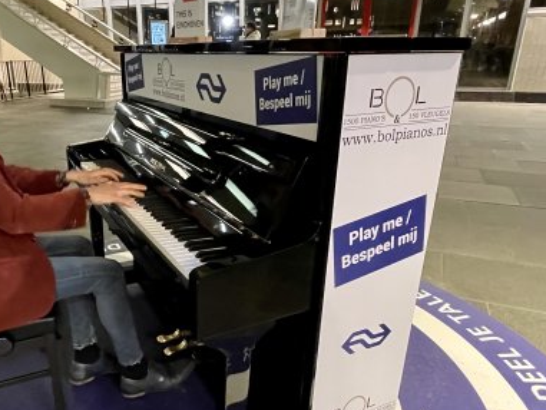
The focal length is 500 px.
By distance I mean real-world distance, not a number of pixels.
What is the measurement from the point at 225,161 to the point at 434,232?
102 inches

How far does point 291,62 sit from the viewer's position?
124cm

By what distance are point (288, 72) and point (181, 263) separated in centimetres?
53

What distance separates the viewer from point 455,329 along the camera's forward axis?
2.47m

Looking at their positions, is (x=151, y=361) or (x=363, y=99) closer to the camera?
(x=363, y=99)

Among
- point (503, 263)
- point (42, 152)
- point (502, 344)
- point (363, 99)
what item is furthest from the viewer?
point (42, 152)

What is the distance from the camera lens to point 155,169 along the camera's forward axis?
5.67 feet

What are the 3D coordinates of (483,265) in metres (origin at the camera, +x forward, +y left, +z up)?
(3.24, -1.22, -0.38)

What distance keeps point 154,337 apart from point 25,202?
1.12m

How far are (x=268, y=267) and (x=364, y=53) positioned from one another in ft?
1.60

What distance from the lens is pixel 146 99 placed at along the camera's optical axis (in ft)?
7.36

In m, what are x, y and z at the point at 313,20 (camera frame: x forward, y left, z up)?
(3.44, -0.23, 1.20)

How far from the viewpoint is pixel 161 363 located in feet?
6.47

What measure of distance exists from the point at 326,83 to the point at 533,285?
2.39 m

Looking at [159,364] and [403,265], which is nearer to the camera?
[403,265]

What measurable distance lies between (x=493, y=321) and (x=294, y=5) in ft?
7.25

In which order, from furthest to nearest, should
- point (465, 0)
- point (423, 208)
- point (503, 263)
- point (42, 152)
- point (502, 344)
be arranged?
1. point (465, 0)
2. point (42, 152)
3. point (503, 263)
4. point (502, 344)
5. point (423, 208)

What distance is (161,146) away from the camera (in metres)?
1.84

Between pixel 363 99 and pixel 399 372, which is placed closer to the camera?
pixel 363 99

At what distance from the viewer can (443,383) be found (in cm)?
206

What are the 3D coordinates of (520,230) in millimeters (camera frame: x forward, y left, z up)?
(3893, -1706, -193)

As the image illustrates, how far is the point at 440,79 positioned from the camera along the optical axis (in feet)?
3.99

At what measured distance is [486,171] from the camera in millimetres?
5608
